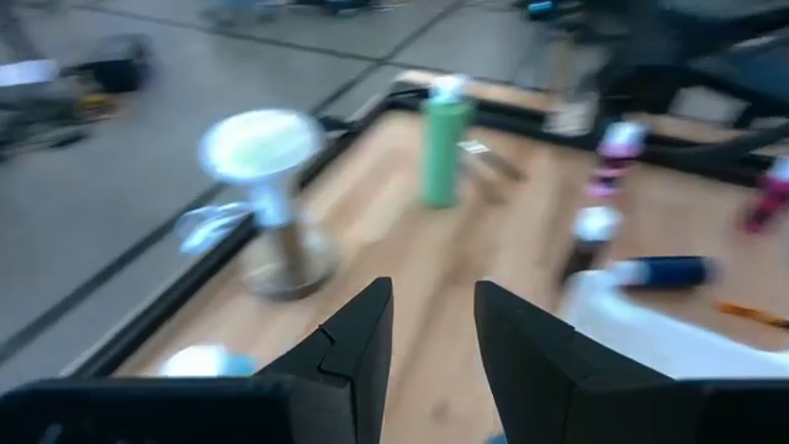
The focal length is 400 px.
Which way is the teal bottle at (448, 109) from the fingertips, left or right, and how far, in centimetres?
4.4 cm to the right.
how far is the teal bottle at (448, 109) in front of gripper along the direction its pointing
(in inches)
14.2 in.
